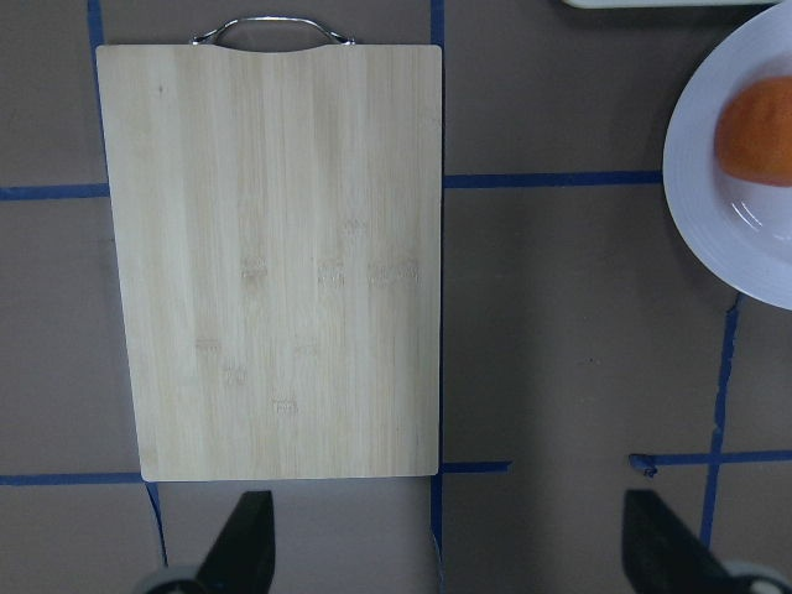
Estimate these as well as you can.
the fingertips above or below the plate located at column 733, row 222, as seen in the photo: below
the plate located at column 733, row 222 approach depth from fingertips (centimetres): 29.5
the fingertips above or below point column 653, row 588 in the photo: above
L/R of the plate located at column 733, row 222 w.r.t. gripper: right
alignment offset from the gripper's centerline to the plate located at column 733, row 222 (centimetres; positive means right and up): [24.3, 8.4]
